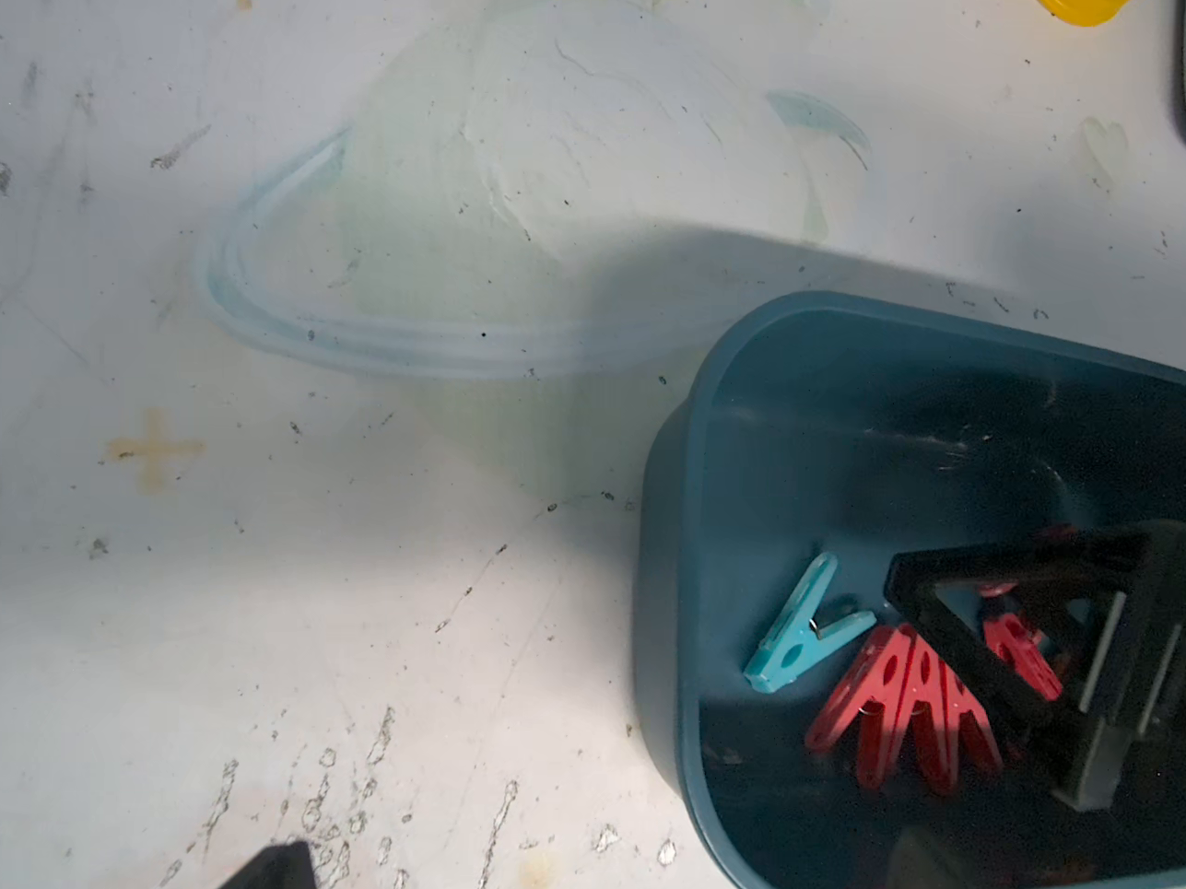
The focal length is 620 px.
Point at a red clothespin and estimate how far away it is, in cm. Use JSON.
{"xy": [870, 692], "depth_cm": 22.9}
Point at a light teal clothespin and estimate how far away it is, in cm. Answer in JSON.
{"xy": [796, 646], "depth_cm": 22.8}
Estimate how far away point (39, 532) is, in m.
0.174
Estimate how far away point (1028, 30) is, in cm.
32.2
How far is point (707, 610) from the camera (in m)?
0.228
